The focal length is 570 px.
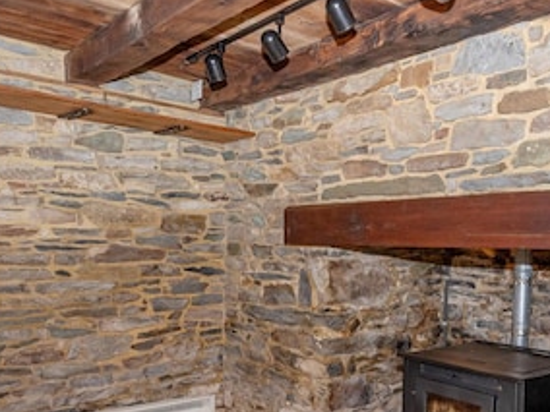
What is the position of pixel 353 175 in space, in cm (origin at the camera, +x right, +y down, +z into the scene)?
(50, -18, 355)

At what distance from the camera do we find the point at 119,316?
419 centimetres

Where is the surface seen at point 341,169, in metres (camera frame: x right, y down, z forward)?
(0.44, -0.22, 3.64)

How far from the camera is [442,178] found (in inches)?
117

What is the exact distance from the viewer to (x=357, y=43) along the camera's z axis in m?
3.15

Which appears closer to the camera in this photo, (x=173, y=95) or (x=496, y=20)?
(x=496, y=20)

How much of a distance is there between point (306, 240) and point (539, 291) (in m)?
1.70

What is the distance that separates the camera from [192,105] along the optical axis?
4.49m

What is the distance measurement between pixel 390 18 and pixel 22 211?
8.45 ft

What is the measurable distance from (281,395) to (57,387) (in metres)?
1.51

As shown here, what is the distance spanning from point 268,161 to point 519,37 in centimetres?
210

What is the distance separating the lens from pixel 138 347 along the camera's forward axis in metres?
4.24

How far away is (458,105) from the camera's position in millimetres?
2894

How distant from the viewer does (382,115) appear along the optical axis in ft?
11.0

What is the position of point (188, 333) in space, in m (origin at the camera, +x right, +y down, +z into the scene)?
(-0.65, 1.01, 4.49)

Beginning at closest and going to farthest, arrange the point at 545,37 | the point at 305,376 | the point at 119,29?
the point at 545,37 → the point at 119,29 → the point at 305,376

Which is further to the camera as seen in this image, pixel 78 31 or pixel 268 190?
pixel 268 190

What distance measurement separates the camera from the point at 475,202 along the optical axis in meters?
2.73

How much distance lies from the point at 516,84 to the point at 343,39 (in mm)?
996

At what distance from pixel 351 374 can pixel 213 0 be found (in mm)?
2534

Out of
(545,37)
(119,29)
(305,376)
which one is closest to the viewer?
(545,37)

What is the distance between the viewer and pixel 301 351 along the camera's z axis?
3904 mm

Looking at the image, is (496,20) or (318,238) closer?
(496,20)
